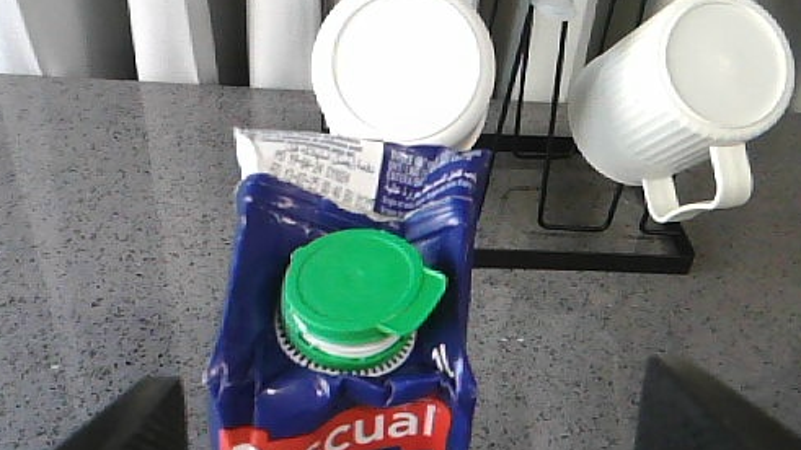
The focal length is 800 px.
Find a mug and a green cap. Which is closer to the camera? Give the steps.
Mug: pixel (699, 80), depth ≈ 37.1 cm
Green cap: pixel (361, 291), depth ≈ 16.8 cm
Depths: 16.8 < 37.1
Answer: green cap
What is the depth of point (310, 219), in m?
0.186
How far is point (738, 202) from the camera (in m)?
0.382
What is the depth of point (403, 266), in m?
0.171
